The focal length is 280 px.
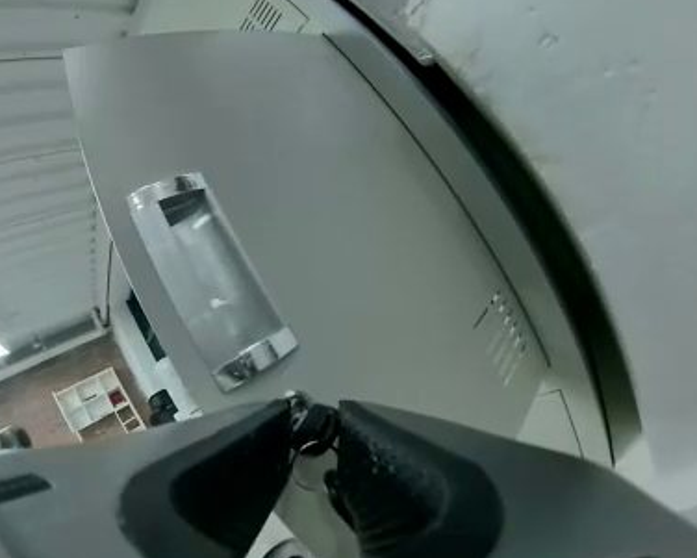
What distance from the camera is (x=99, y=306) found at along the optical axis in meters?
3.33

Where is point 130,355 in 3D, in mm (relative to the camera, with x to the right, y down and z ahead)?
(-3042, 1142, 3230)

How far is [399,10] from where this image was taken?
25.2 cm

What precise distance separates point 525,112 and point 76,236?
337.1cm

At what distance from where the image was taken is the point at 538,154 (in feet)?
0.51

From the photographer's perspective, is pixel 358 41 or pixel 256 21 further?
pixel 256 21

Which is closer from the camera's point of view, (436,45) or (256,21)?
(436,45)

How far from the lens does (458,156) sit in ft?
0.73

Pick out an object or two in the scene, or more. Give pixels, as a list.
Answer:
- small dark lock knob (310, 423)

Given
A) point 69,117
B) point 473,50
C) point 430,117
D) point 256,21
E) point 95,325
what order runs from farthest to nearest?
point 95,325 → point 69,117 → point 256,21 → point 430,117 → point 473,50

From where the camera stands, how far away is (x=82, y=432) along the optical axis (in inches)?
105.66

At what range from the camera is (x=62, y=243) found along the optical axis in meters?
1.92

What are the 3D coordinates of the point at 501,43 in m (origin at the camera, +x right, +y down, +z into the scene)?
(0.102, -0.145, 0.135)

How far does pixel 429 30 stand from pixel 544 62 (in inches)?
3.11

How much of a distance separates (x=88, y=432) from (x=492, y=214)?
5095 millimetres

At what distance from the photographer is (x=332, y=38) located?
0.23 m

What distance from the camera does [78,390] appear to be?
9.404 feet

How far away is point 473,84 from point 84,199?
288.1cm
